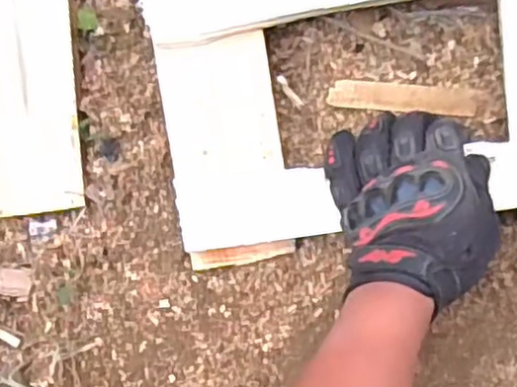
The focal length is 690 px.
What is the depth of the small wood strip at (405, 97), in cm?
56.5
